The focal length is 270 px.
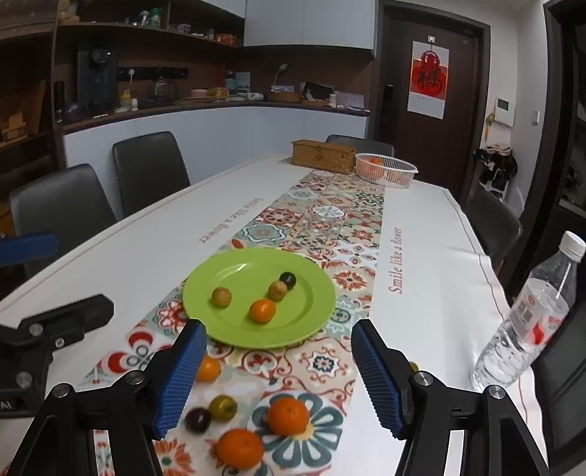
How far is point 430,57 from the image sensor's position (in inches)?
69.03

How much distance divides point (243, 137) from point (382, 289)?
1.797 m

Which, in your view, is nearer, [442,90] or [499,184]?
[499,184]

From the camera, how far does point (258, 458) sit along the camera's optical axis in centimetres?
17.4

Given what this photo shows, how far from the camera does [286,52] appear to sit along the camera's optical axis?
6.412 ft

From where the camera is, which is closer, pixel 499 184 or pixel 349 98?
pixel 499 184

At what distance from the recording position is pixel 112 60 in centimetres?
102.4

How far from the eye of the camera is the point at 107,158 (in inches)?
36.36

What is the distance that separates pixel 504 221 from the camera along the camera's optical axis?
0.575 m

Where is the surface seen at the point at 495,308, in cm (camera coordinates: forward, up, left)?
(40.0, -12.6, -38.2)

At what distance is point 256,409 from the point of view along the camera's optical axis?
24.0 cm

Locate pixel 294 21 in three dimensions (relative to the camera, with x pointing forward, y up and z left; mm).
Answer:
(1571, 1617, -34)

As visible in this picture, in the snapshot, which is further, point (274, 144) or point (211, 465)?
point (274, 144)

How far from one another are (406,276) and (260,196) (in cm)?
46.2

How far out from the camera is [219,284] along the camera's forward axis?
0.404 meters

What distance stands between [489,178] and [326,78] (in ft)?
4.934

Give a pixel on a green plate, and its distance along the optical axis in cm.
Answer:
(310, 303), 38.1 cm

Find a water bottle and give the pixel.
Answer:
(530, 312)

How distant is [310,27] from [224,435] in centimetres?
220.5
